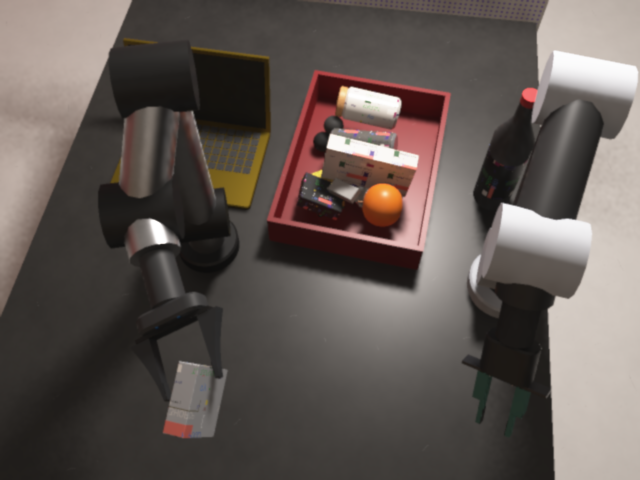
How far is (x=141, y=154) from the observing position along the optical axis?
858mm

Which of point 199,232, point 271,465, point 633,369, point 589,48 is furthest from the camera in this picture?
point 589,48

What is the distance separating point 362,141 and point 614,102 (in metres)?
0.525

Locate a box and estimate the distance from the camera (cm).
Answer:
[318, 197], 128.1 cm

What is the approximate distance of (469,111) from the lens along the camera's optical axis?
1.475 meters

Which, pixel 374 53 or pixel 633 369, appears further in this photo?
pixel 633 369

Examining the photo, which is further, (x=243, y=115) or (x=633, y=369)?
(x=633, y=369)

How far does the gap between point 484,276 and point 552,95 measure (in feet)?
0.890

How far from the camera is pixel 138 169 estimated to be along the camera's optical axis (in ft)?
2.835

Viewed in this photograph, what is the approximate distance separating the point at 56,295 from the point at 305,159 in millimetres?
570

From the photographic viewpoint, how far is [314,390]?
115.2 centimetres

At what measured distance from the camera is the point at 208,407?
81.8cm

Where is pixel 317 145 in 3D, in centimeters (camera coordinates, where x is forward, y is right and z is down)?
(138.6, -0.5, -20.1)

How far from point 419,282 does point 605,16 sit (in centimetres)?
194.9

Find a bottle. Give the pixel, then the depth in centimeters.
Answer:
(506,156), 119.1 centimeters

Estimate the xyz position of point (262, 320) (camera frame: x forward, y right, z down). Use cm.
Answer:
(121.9, -10.7, 15.0)

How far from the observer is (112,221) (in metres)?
0.872

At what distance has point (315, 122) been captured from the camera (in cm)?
145.5

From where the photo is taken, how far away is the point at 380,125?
4.448 ft
